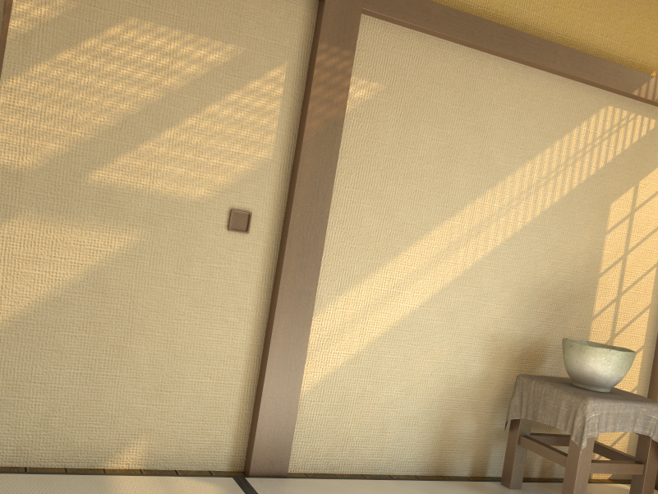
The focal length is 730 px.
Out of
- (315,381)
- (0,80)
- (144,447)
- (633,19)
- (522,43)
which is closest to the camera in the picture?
(0,80)

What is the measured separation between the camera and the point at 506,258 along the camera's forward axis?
393 cm

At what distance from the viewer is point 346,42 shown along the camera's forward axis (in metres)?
3.39

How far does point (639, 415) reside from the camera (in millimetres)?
3489

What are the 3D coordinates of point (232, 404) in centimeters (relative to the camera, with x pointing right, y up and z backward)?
(-45, -73, -336)

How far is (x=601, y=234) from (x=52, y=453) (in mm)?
3104

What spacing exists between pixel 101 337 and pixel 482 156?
6.89ft

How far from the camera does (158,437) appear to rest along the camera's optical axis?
3.24m

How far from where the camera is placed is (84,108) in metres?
3.03

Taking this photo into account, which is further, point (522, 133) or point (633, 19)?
point (633, 19)

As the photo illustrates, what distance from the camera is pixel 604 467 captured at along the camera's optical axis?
11.3 feet

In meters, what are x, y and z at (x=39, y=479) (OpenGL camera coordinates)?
(-1.14, -0.92, -2.88)

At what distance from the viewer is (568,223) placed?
161 inches

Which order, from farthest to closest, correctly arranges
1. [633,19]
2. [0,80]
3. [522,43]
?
[633,19] > [522,43] > [0,80]

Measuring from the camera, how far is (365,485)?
3.45 metres

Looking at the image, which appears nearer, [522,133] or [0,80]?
[0,80]

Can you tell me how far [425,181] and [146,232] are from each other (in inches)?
55.8

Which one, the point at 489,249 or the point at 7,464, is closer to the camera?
the point at 7,464

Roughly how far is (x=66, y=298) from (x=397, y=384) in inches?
65.4

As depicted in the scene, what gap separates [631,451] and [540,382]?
1.19 meters

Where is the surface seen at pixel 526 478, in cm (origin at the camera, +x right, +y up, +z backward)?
(111, -129, -406)

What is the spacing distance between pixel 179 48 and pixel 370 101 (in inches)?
37.0

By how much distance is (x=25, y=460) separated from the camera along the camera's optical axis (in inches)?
119
